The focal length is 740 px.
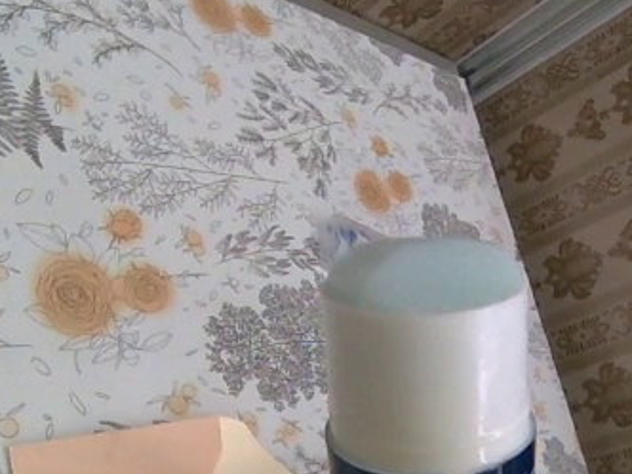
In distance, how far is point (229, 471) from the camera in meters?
0.41

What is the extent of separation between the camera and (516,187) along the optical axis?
33.01 inches

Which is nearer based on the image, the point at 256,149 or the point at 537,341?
the point at 256,149

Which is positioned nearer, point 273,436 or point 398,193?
point 273,436

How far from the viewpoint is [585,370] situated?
74.9 centimetres

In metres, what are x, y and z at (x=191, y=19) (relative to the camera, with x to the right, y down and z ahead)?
(-0.086, -0.151, 0.555)

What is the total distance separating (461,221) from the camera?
0.70 m

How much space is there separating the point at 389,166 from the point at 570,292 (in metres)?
0.27

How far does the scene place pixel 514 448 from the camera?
0.257ft

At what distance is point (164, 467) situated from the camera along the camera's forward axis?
0.39 meters

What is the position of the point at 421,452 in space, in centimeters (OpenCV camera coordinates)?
(1.1, 2.3, 7.6)

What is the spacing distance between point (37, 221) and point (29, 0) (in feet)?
0.47

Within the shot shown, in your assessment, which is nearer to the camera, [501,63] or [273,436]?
[273,436]

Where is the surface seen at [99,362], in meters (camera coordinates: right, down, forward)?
(-0.110, 0.065, 0.393)

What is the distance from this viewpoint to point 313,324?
1.667ft

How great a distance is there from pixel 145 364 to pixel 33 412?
0.07m

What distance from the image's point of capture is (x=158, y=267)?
0.44m

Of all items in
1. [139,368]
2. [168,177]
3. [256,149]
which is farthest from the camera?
[256,149]

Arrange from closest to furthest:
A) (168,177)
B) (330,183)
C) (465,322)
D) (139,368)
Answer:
(465,322)
(139,368)
(168,177)
(330,183)

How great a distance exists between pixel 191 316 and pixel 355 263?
371 mm

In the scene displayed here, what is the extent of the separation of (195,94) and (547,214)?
0.44 m

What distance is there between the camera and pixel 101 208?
0.44 metres

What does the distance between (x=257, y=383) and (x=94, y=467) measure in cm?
11.7
